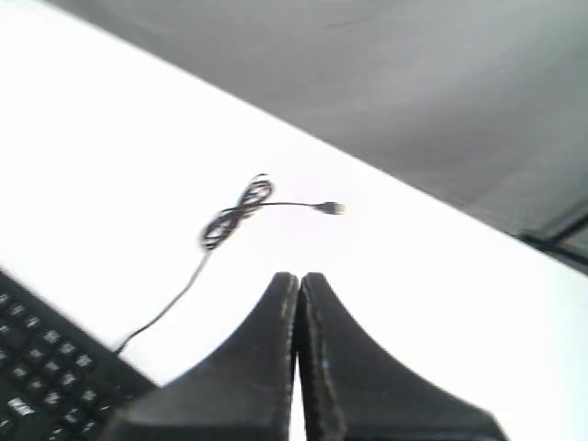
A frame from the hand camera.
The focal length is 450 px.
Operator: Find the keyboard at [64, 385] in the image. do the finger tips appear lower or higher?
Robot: In the image, the finger tips appear higher than the keyboard at [64, 385].
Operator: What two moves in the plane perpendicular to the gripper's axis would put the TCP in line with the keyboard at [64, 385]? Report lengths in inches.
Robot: Shift 7.8in to the left and 8.4in down.
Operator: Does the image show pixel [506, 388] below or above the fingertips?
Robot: Pixel [506, 388] appears below the fingertips in the image.
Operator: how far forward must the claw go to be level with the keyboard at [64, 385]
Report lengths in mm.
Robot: 219mm or so.
